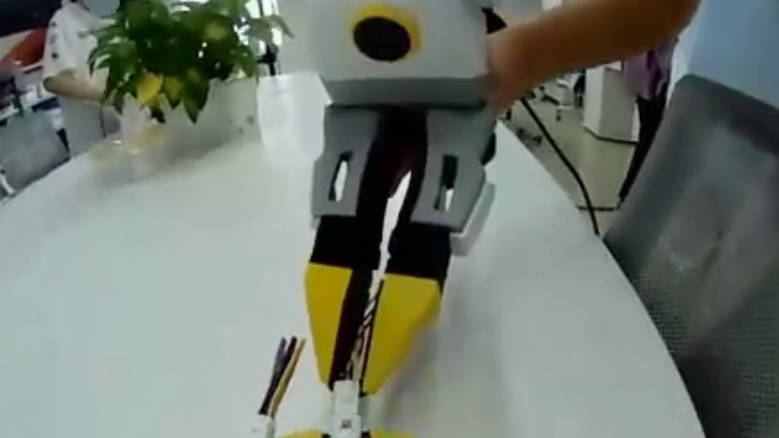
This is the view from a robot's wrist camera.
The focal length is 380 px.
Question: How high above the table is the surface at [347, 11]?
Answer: 178 mm.

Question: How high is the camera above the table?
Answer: 169 mm.

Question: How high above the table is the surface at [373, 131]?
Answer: 122 mm.

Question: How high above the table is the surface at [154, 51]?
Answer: 207 mm.

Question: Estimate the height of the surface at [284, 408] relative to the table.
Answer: 0 mm.

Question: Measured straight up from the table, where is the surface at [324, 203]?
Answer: 98 mm.

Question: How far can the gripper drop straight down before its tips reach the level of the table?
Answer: 58 mm.

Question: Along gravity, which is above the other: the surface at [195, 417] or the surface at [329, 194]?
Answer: The surface at [329, 194].

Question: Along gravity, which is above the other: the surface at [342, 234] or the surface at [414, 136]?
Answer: The surface at [414, 136].

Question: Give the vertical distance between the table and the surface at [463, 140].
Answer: 119 mm.

